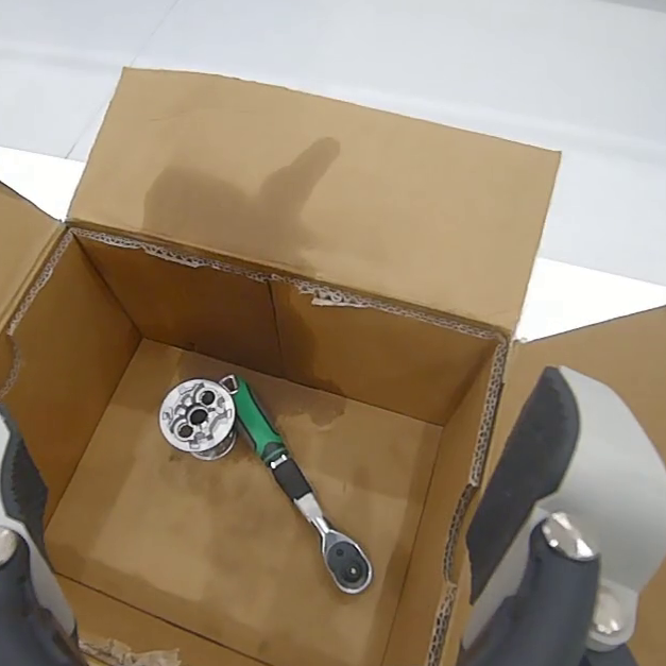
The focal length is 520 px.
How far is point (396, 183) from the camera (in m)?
0.311
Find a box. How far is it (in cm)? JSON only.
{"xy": [338, 256], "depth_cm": 30.9}
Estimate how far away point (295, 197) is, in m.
0.320
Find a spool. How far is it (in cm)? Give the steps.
Location: (197, 420)
Edge pixels: (197, 378), (197, 458)
Span in the image = 458 - 378 = 80 px
Real span ≈ 6.1 cm
Depth = focal length * real span / span in the image = 520 * 6.1 / 80 = 39.6 cm
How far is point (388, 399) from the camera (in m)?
0.421
